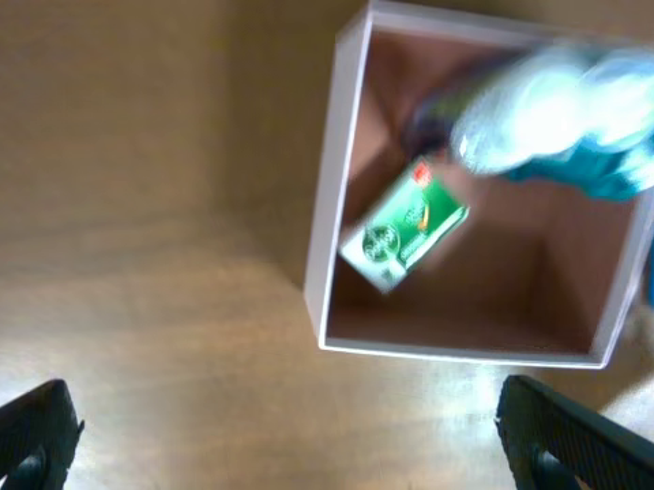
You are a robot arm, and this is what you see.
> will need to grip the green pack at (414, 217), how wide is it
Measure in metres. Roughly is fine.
0.05
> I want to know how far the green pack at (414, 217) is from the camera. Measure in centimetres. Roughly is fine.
32
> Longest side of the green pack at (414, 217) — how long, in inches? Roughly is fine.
3
